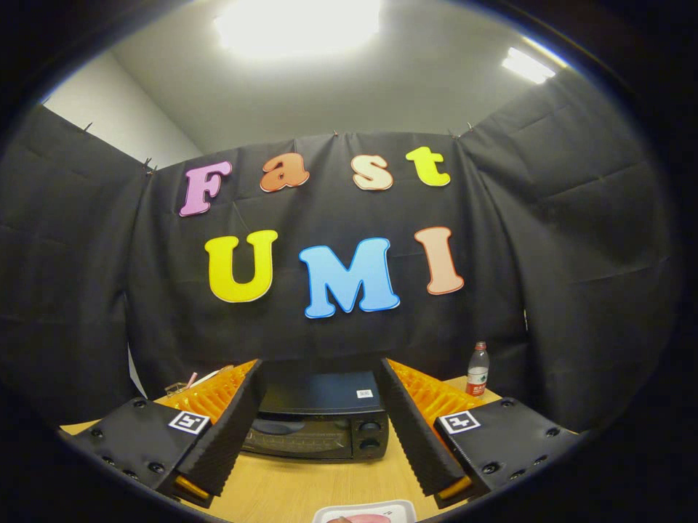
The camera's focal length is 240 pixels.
the black box-shaped metal toaster oven at [318, 426] depth from viewpoint = 12 in
the spot at [296, 175] or the red label at [478, 370] farther away = the spot at [296, 175]
proximity winner the spot at [161, 361] vs the spot at [288, 160] = the spot at [161, 361]
